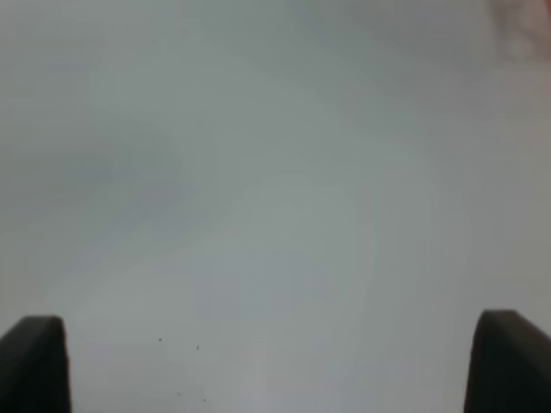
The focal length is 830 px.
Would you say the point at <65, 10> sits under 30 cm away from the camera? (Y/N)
N
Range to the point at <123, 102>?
40.2 cm
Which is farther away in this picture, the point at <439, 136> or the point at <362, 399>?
the point at <439, 136>
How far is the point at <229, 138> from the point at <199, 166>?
2.1 cm
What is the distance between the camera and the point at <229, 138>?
39.8 cm
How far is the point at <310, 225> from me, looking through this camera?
38.0 cm
